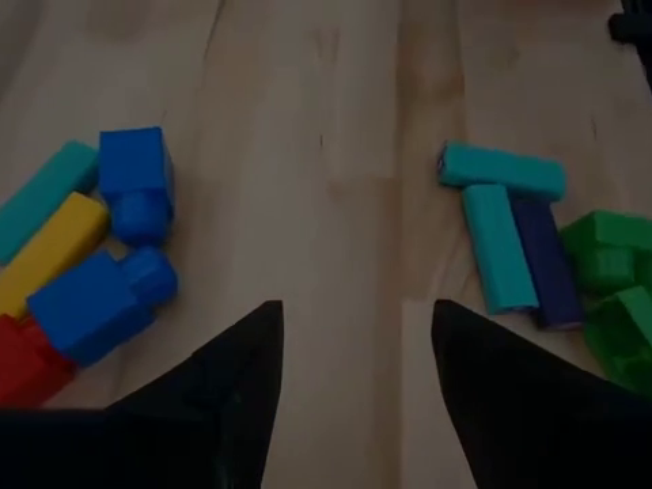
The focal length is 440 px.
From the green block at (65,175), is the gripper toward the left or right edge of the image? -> right
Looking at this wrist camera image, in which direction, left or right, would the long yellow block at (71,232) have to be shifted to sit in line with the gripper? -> right
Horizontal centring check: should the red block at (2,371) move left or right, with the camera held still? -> right
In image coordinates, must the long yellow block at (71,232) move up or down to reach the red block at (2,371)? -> down
